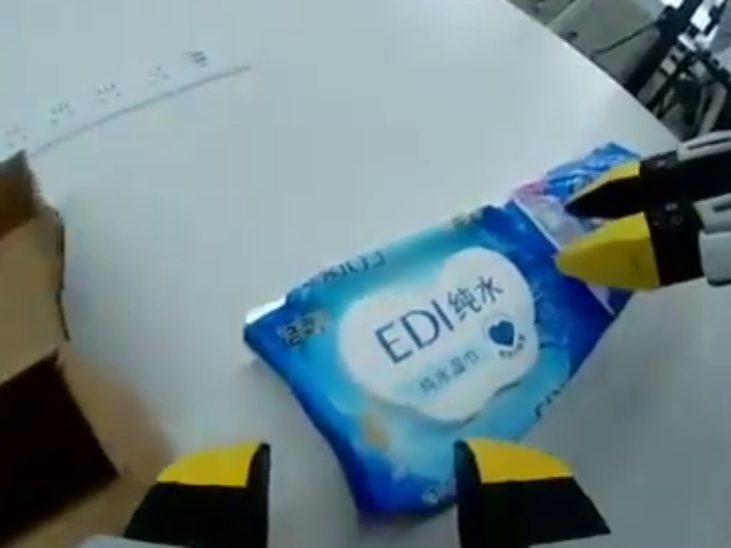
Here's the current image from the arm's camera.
Could you work out the distance between the blue wipes pack at (443,350) and the white table at (311,35) (mm)? Digits only.
=> 326
In three-dimensional space, how far apart are point (346,252) and point (92,191) (mm)? Digits only.
=> 170
Depth of the blue wipes pack at (443,350) from the viewer (mm)? Digits only.
=> 193
Tell me the distance from the camera to the white table at (311,35). Report lengths in mm. Digits only.
=> 364
What's the distance from my viewpoint to point (346,252) (mm)? Digits only.
=> 249
Quick one: depth of point (92,191) (mm)? Digits only.
=> 232
Give me the depth of point (92,230). Report lengths in mm. Digits only.
=> 220
Straight-line distance, point (494,11) to point (405,35) (mm)? Digits only.
=> 210
